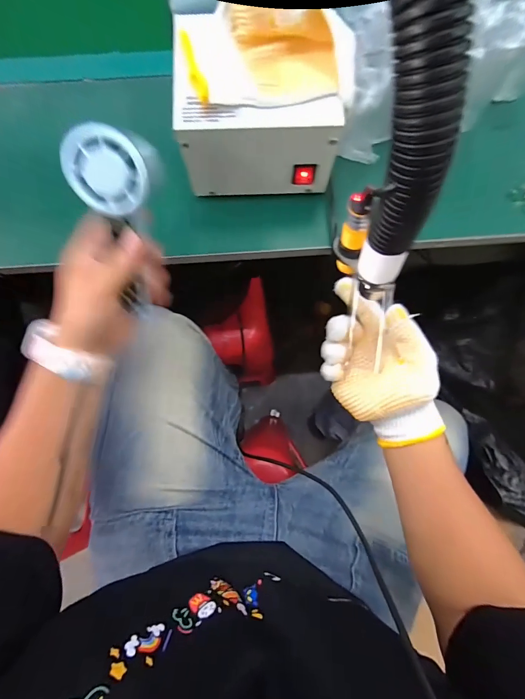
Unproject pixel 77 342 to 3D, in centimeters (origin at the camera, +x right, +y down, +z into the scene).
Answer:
(-17.0, -0.6, 31.0)

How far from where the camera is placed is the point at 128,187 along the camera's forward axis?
0.862ft

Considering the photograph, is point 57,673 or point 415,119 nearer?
point 415,119

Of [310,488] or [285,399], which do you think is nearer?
[310,488]

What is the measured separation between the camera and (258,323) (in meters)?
0.704

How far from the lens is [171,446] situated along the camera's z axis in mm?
414

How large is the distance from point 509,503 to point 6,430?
0.764m

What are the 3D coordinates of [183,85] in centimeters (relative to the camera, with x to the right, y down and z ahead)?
(-7.3, -24.7, 31.6)

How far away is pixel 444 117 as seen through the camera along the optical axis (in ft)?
0.451

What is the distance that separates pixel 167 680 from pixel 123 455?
243 millimetres

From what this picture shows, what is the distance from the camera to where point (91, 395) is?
0.325 m

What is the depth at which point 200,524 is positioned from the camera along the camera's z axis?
40.5 cm

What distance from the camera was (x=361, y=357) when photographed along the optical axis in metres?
0.375

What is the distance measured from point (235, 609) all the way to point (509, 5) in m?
0.614

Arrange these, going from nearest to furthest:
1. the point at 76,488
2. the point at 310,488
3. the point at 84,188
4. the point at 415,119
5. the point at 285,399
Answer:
the point at 415,119
the point at 84,188
the point at 76,488
the point at 310,488
the point at 285,399

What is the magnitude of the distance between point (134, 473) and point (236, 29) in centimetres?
46.9

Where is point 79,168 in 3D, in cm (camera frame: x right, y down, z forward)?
(-13.6, -13.4, 25.0)

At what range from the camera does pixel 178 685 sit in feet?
0.625

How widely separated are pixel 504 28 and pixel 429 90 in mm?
344

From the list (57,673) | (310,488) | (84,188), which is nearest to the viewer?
(57,673)

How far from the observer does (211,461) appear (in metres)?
0.447

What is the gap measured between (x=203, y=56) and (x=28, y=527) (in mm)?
484

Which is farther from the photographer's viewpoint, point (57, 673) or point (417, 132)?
point (57, 673)
